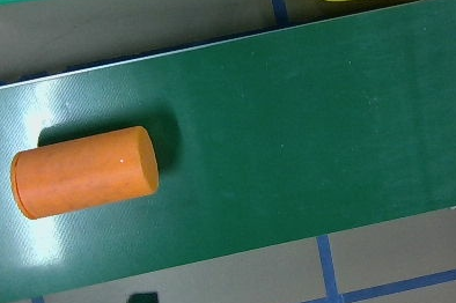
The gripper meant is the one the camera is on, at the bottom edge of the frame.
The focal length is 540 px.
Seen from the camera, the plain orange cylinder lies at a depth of 33.5 cm.
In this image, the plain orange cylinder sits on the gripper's left.
